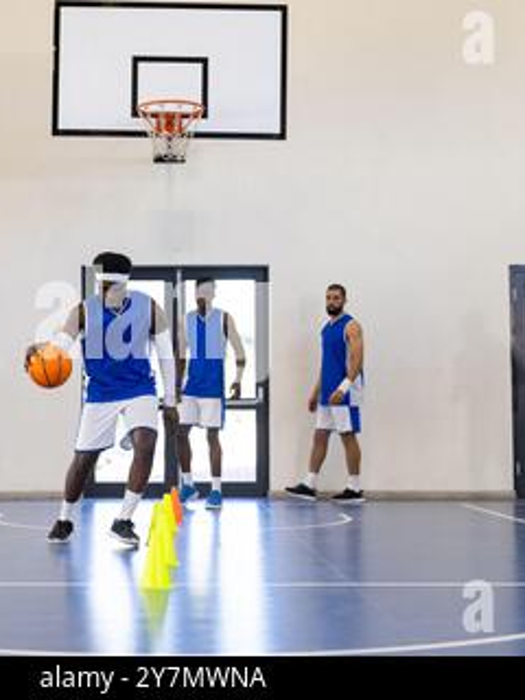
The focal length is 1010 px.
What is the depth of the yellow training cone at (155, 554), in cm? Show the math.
Edges: (155, 524), (155, 590)
Real size: about 30.7 cm
Size in the image = 590 - 524 = 66 px
Depth = focal length * real size / size in the image = 1010 * 30.7 / 66 = 469.8 cm
